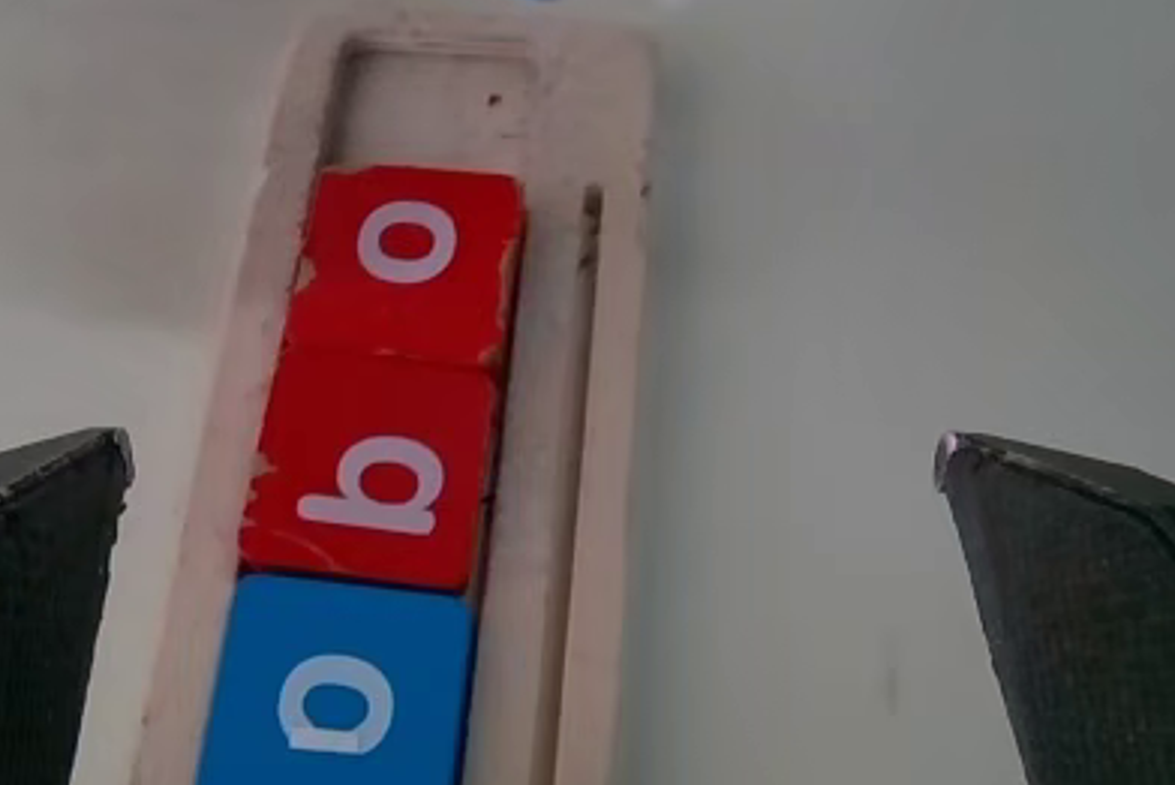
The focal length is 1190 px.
- Is the breadth of the red letter block @ x=407, y=275 smaller than 0.06 m? True or false?
= True.
- The red letter block @ x=407, y=275 is how far from the camera, in metres? Digits only.
= 0.169
